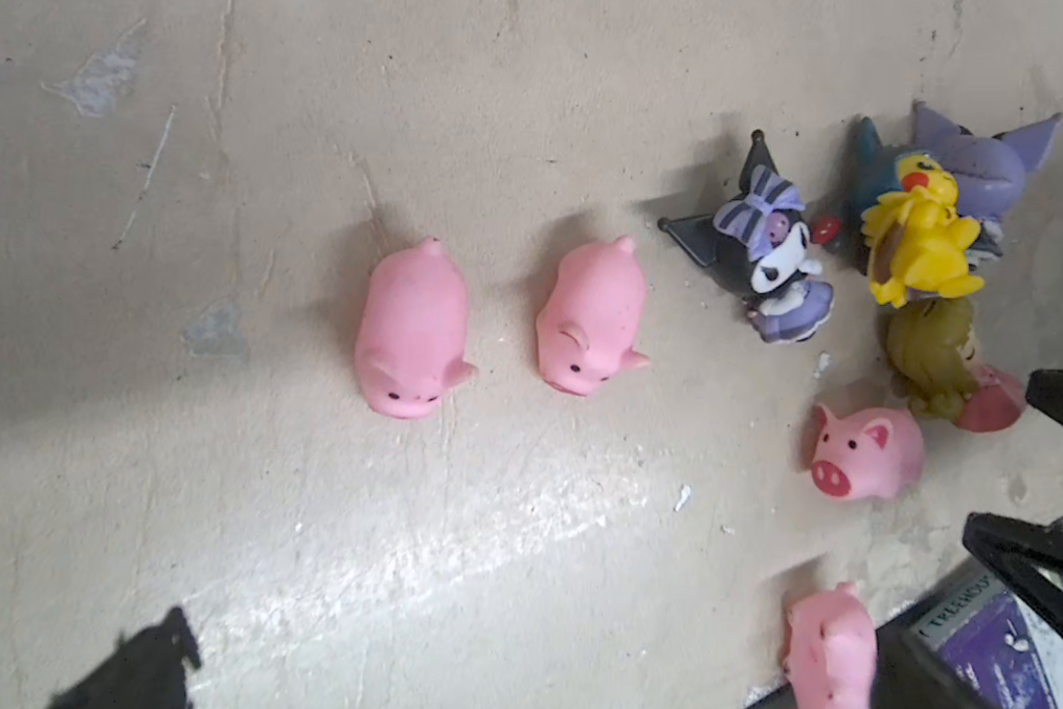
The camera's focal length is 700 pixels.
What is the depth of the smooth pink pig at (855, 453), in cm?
25.2
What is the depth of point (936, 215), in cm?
25.3
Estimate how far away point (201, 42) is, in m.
0.20
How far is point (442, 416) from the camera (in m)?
0.22
